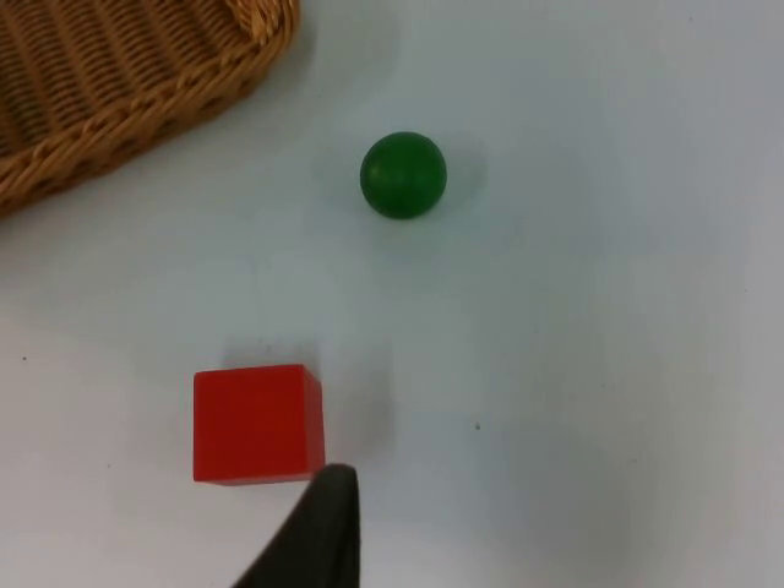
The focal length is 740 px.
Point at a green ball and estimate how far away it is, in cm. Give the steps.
Pixel: (403, 177)
Opposite edges: (404, 131), (404, 219)
Size in pixels = 219 - 131 = 88 px
Actual size ≈ 4.3 cm
Distance = focal length * actual size / size in pixels = 740 * 4.3 / 88 = 36.2 cm
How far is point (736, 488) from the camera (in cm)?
34.2
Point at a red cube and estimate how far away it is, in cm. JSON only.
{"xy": [259, 424], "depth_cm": 31.7}
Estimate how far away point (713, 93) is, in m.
0.40
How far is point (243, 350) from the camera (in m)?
0.38
